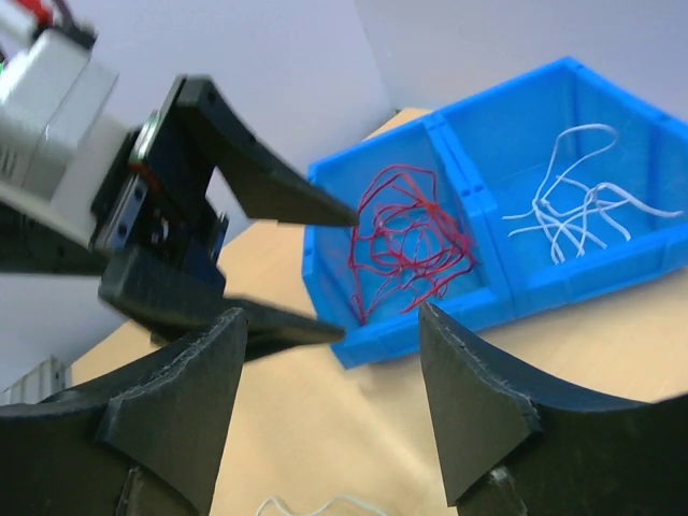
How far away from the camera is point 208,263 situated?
23.8 centimetres

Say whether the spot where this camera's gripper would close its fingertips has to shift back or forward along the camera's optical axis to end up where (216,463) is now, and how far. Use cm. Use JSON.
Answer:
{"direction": "back", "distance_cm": 3.4}

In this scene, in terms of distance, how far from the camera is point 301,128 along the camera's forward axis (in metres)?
0.749

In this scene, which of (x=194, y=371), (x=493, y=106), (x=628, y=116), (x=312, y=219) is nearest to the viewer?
(x=194, y=371)

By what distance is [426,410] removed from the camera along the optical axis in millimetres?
341

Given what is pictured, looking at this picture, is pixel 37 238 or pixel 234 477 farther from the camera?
pixel 234 477

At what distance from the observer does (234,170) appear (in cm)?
24.1

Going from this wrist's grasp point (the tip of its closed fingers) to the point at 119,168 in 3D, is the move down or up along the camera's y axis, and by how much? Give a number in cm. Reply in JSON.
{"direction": "up", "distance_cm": 6.0}

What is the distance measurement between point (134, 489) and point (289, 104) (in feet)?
2.370

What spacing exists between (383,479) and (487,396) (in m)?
0.274

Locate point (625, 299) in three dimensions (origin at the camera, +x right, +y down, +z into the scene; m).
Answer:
(0.225, 0.031, 0.339)

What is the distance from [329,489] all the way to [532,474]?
1.000 feet

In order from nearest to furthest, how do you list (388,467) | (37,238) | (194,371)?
(194,371) < (37,238) < (388,467)

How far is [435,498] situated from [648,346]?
188 millimetres

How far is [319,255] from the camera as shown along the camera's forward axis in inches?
14.86

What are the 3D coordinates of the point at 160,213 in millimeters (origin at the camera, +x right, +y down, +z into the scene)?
(-93, -24, 211)

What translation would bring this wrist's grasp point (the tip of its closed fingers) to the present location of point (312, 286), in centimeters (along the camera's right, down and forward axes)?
(-2.2, 0.2, 19.7)

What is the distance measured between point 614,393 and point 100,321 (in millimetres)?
697

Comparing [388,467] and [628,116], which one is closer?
[388,467]

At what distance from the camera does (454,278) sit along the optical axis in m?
0.425

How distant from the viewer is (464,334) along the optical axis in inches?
4.39

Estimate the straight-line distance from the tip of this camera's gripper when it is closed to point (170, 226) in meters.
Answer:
0.116

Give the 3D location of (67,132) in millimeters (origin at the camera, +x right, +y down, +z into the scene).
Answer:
(-86, -40, 129)

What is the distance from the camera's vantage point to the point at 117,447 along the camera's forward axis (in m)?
0.066

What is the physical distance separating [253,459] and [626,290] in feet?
1.139

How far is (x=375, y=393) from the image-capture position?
0.371 meters
